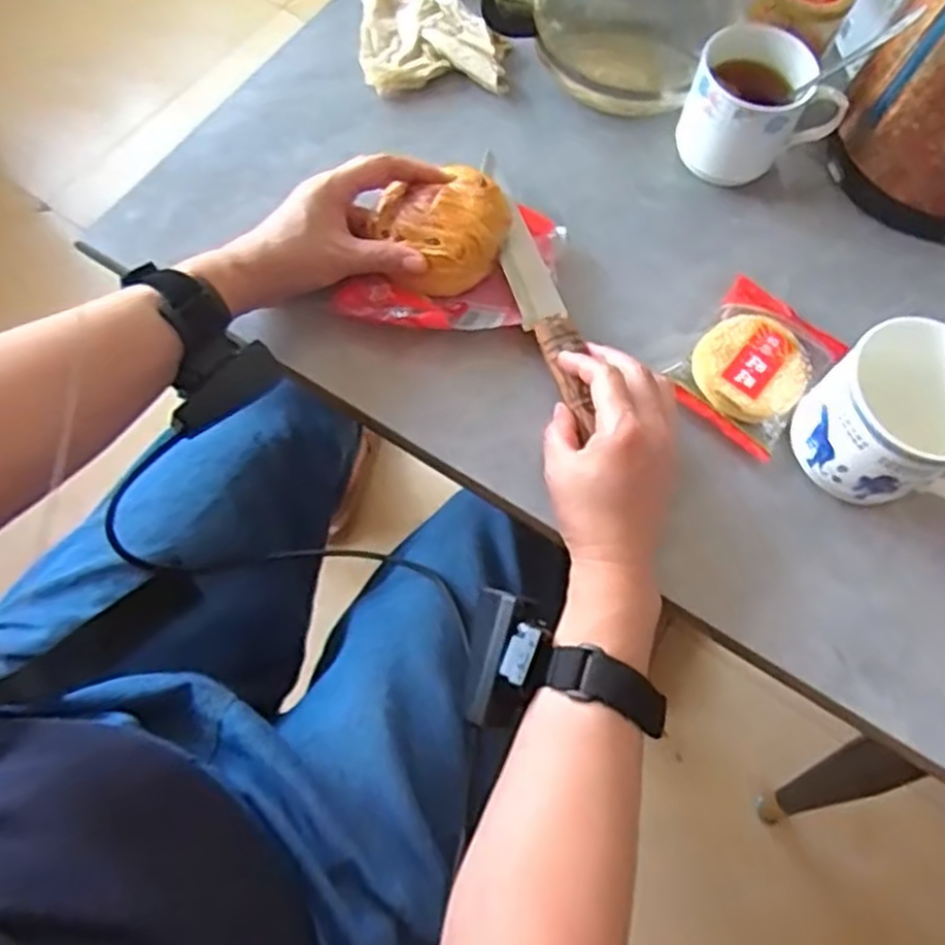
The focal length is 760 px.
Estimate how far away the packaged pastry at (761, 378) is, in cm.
51.1
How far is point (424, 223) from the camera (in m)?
0.490
